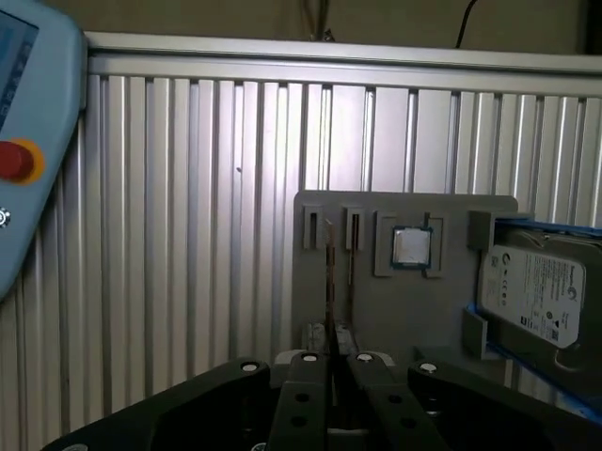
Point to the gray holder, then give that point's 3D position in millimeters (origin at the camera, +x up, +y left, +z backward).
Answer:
[414,319], at (-83, -104, -343)

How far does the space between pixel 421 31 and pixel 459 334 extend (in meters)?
0.89

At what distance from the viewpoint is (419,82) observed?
333 mm

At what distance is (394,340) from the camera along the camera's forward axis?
0.34 meters

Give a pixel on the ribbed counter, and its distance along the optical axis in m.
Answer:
[187, 236], 0.341 m

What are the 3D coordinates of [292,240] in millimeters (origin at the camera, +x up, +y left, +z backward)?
(-9, 9, -340)

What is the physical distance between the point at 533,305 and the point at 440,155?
14.9cm

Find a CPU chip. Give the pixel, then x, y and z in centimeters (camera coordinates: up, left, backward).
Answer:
(412, 247), at (-1.5, -9.7, -32.6)

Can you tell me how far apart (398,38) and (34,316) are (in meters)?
0.98

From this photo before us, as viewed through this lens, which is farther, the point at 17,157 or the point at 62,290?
the point at 62,290

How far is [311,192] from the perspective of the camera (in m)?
0.33

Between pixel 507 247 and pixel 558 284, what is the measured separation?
0.189ft

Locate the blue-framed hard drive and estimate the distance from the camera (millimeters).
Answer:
[532, 287], 264 millimeters

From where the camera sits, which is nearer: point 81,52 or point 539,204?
point 81,52

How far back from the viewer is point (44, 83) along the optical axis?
11.59 inches

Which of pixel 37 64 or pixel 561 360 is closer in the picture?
pixel 561 360

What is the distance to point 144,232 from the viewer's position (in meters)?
0.34

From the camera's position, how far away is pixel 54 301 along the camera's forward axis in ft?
1.12

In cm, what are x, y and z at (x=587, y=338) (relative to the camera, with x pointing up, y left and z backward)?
(-6.5, -16.9, -21.8)

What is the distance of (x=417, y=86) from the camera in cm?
33.3

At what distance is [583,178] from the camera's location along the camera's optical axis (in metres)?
0.35
